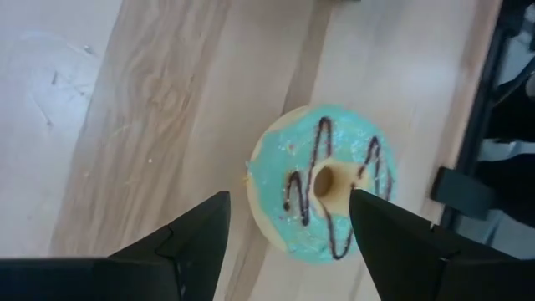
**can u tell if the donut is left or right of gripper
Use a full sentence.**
To line up with the donut, the gripper must shift right.

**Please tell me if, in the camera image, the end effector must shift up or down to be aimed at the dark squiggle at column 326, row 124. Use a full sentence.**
Judging by the wrist camera, the tool tip reaches alignment with the dark squiggle at column 326, row 124 by moving up.

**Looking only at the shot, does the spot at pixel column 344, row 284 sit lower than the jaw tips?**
Yes.

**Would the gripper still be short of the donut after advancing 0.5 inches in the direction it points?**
Yes.

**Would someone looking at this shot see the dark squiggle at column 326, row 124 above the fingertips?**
Yes.

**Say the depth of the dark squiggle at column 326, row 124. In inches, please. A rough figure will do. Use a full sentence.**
The distance from the camera to the dark squiggle at column 326, row 124 is 5 inches.

